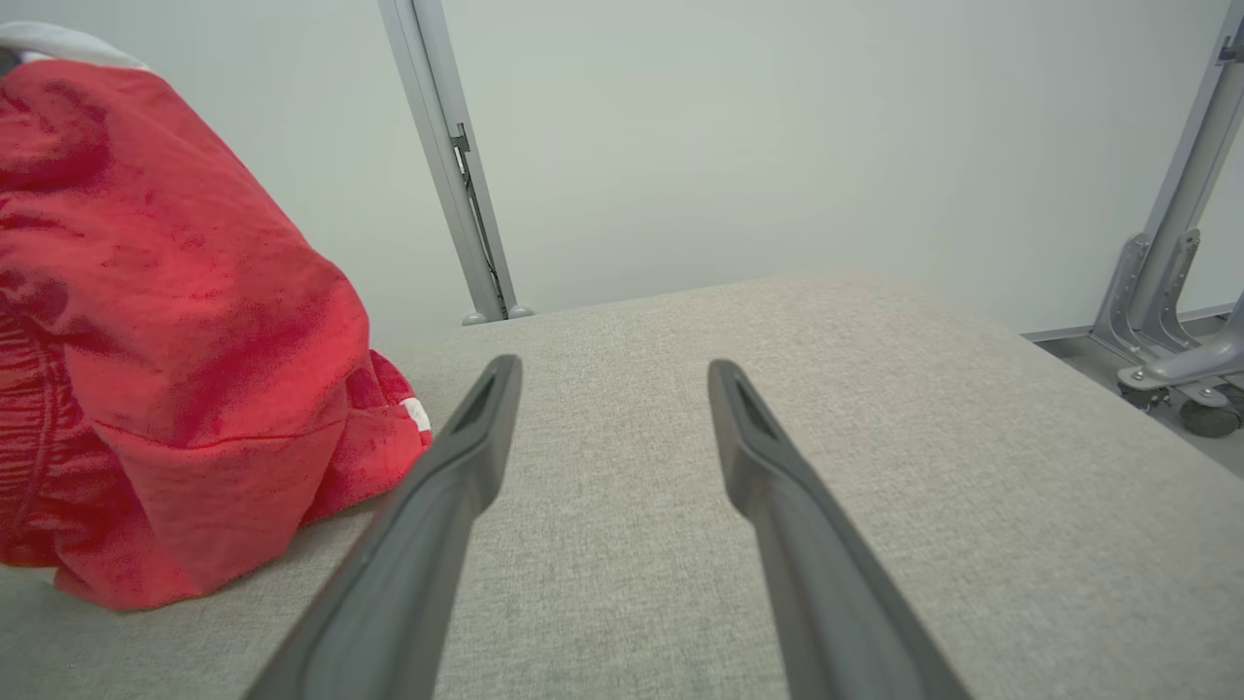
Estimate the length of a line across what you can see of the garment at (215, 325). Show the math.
Physical size ≈ 19.5 cm
Opposite edges: (215, 135), (215, 588)
Size in pixels = 588 - 135 = 453 px
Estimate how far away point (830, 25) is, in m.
0.554
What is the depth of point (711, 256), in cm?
69.4
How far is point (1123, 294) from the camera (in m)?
0.735
